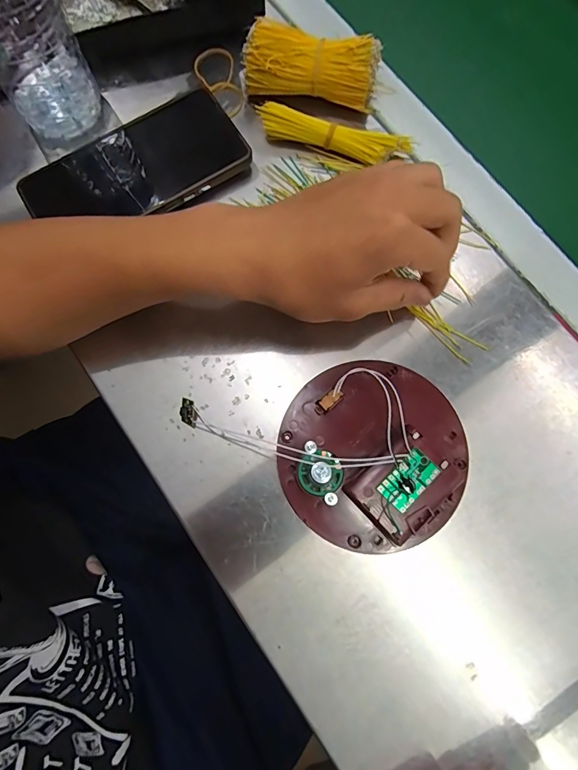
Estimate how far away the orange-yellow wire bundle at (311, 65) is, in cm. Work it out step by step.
Endpoints: (242, 53), (376, 74)
Real size ≈ 10.3 cm
Apparent size = √((376 - 242)² + (74 - 53)²) = 136 px
Focal length ≈ 400 px
Distance from the camera = focal length · real size / apparent size = 400 · 10.3 / 136 = 30.3 cm
